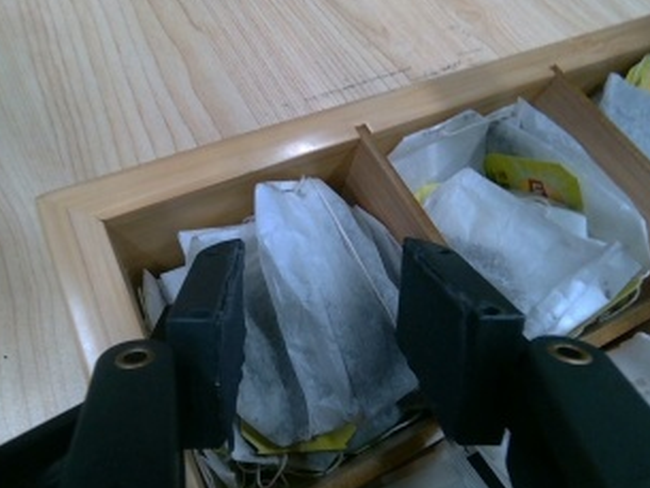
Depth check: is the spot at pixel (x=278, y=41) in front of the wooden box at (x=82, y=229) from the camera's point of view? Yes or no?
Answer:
No
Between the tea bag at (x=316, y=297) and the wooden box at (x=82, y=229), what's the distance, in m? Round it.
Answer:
0.05 metres
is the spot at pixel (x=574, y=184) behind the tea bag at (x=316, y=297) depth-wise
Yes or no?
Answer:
Yes
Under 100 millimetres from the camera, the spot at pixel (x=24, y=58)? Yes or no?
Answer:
No
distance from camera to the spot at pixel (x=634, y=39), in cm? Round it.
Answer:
16 centimetres
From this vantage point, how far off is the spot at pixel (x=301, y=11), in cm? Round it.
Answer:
25 centimetres
